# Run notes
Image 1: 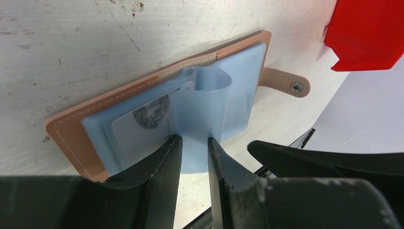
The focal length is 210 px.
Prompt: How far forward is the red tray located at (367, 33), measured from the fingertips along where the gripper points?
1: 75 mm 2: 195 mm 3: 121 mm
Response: 3

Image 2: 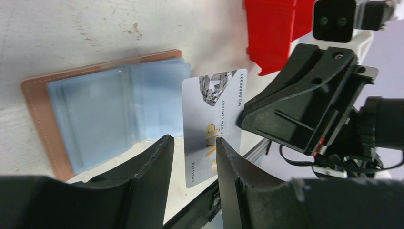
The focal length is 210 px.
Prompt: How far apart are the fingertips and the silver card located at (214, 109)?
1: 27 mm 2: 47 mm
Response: 1

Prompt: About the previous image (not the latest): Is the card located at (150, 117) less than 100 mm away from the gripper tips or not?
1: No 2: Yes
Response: 2

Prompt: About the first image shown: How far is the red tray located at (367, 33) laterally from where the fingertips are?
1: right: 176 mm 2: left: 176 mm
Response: 1

